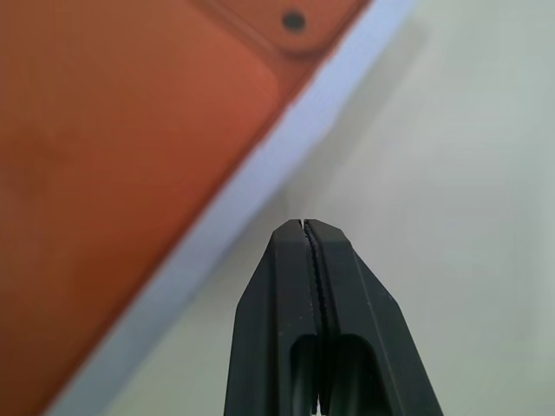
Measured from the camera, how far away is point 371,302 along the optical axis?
6.5cm

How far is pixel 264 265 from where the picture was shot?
0.073m

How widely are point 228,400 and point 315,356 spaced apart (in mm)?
16

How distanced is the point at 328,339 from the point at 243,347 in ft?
0.049

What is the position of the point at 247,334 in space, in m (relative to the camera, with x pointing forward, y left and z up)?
(0.061, 0.005, -0.023)

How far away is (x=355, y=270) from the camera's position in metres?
0.071

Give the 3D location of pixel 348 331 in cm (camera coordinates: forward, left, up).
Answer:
(5.8, -1.3, -2.1)

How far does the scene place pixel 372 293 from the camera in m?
0.067

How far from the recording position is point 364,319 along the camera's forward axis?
0.199ft

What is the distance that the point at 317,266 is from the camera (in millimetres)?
73

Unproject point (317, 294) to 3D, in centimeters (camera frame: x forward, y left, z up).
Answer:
(6.8, -0.9, -1.7)

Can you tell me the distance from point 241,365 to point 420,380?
0.029m

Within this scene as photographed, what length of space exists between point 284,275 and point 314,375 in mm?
19

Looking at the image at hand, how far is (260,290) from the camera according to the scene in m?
0.068

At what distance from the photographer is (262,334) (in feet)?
0.197

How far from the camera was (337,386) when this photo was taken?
2.45 inches
